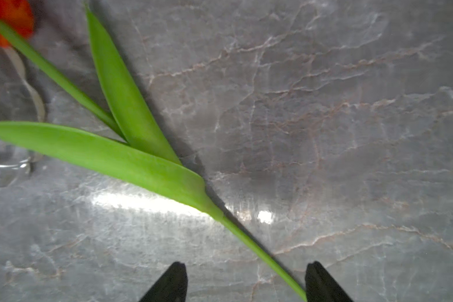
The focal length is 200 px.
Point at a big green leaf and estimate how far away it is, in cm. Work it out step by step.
Location: (127, 104)
Opposite edges: (107, 100), (135, 84)
Apparent span = √((135 − 107)² + (100 − 84)²) = 32 px
Physical span ≈ 1.5 cm
Depth = focal length × physical span / apparent span = 200 × 1.5 / 32 = 9.4 cm
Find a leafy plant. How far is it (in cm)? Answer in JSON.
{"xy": [143, 161], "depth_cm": 9.8}
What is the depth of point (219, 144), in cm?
11.3
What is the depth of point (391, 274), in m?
0.143
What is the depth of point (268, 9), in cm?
9.4
